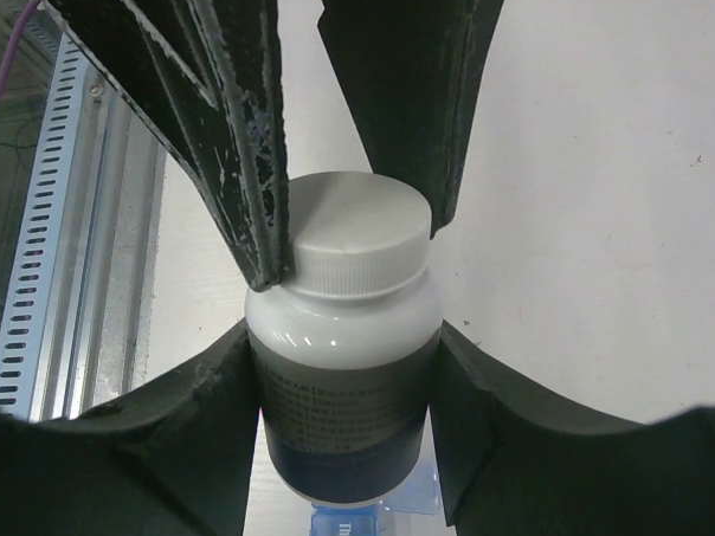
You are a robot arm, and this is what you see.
So how far away from us is the surface at (233, 370) in this picture? Round it.
Answer:
10 centimetres
how far away is the surface at (78, 320) from the camera in this shot
Round it.
Answer:
35 centimetres
Checking: how far is the surface at (465, 393) from my camera right now? Round it.
Answer:
10 centimetres
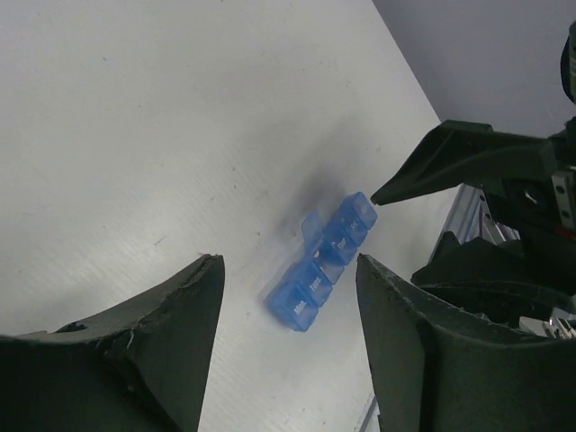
So how far away from us is the surface at (228, 121) in this picture? Round it.
Answer:
33 centimetres
how far away is the surface at (519, 196) from the camera in this shot
Round it.
Answer:
26 centimetres
Checking: how far is the surface at (406, 334) from my camera right now? Round it.
Answer:
8 centimetres
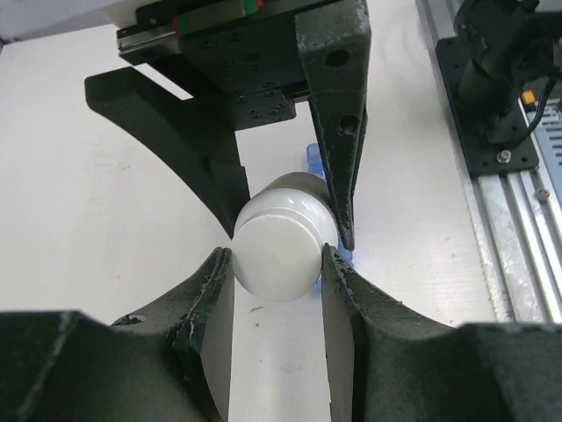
So how far away from us is the surface at (187, 397) in this picture? Round it.
Answer:
7 centimetres
how far away is the surface at (108, 115) from the camera in this shot
Round it.
Answer:
13 centimetres
Checking: how far is the surface at (544, 270) from my camera right now? Round it.
Answer:
33 centimetres
